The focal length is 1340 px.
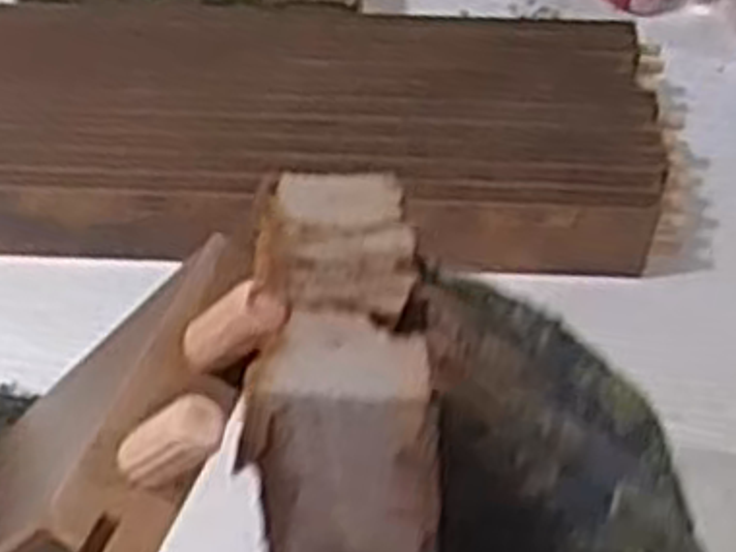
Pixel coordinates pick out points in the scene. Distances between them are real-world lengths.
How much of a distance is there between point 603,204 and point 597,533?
1.718 ft

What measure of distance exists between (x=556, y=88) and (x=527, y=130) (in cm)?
3.8

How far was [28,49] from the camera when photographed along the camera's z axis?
2.442ft

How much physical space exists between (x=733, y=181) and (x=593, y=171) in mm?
127

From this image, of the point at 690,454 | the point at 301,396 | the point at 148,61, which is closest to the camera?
the point at 301,396

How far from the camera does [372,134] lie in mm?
725

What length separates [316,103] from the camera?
736 mm

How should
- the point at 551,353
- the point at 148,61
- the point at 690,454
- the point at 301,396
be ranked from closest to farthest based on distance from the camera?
the point at 301,396 → the point at 551,353 → the point at 690,454 → the point at 148,61

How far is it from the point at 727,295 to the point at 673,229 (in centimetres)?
4.7

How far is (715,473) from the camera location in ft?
2.168

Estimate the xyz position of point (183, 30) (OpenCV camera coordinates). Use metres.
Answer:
(-0.106, -0.141, 0.763)

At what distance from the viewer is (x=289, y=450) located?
0.173 m

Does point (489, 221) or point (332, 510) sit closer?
point (332, 510)

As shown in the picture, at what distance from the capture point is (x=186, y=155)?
720mm

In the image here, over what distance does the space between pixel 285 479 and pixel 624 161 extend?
568 millimetres

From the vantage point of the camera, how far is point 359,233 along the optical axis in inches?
7.58

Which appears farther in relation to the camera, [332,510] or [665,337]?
[665,337]

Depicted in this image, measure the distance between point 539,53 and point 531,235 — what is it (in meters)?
0.126

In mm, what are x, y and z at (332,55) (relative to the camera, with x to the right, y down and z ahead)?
(-21, -125, 764)

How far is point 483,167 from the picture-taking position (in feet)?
2.351

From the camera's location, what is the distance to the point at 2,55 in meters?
0.742

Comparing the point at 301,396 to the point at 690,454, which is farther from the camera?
the point at 690,454

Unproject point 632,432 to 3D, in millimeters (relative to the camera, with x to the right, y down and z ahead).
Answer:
(43, 26, 224)
